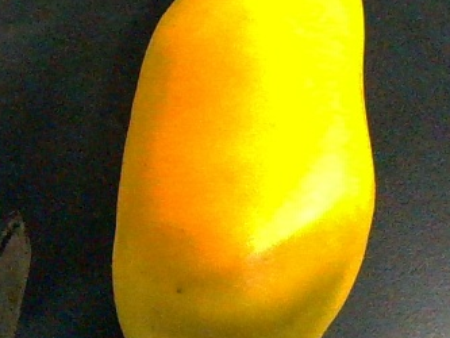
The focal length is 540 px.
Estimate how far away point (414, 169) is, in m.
0.16
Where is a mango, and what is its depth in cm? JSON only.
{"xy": [245, 187], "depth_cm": 10.8}
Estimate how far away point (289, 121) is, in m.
0.11
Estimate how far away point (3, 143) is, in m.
0.16
